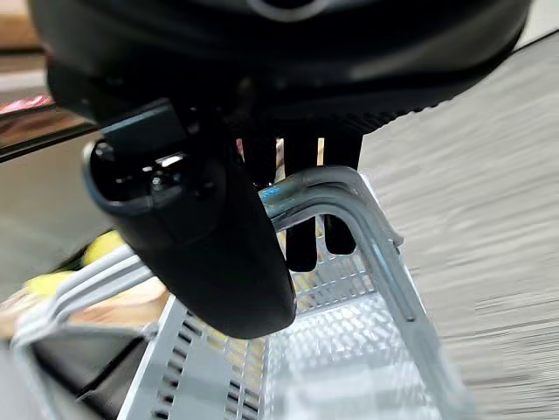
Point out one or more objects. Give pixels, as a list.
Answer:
- handle (350, 188)

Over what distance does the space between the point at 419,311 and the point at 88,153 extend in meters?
0.144

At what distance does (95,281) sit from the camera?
0.160m

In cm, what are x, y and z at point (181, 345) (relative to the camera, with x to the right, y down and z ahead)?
(-10.2, 13.3, 27.5)

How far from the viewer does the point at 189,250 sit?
0.197 ft

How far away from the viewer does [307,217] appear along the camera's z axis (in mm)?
104

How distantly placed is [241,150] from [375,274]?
8.2cm

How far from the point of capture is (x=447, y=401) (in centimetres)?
13.3

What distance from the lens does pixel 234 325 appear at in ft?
0.264

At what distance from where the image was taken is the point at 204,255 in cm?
6.2

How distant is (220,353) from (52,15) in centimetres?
33.4

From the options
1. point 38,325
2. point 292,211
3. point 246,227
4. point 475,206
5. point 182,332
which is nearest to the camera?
point 246,227

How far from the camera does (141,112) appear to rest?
0.050 m

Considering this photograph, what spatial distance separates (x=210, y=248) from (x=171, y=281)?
15 millimetres

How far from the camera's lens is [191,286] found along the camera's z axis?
0.067m

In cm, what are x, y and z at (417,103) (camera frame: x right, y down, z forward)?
(3.3, -2.7, 6.3)

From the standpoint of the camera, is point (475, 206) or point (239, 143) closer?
point (239, 143)

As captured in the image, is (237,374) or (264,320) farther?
(237,374)
